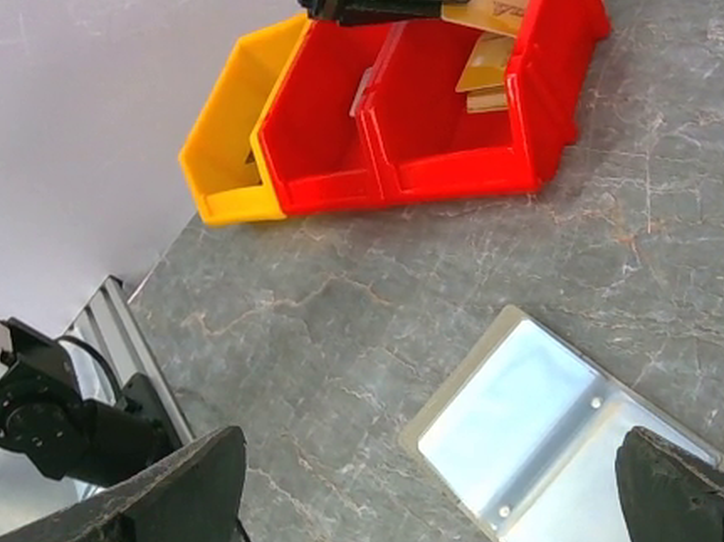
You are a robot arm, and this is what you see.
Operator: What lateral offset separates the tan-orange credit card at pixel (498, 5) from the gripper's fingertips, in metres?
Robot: 0.046 to the right
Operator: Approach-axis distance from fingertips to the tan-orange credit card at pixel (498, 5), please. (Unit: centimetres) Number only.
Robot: 37.1
